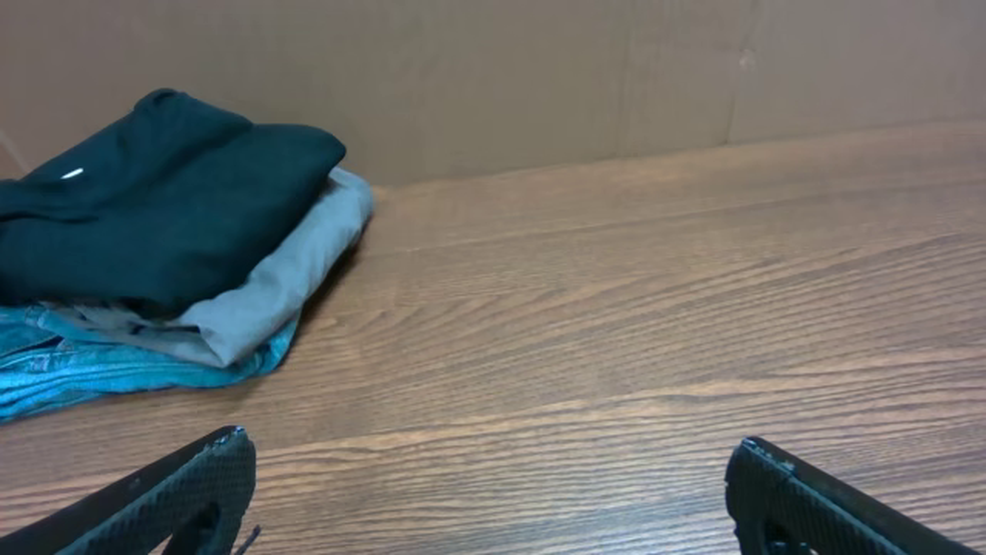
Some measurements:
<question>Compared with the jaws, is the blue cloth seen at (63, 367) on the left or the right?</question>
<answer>Left.</answer>
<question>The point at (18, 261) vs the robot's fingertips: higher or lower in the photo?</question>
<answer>Higher.</answer>
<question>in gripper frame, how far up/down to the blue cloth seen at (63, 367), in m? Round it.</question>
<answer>Down: 0.13 metres.</answer>
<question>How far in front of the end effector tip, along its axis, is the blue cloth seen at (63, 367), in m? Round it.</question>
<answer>0.20 metres.</answer>
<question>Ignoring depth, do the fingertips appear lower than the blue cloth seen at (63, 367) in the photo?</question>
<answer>Yes.</answer>
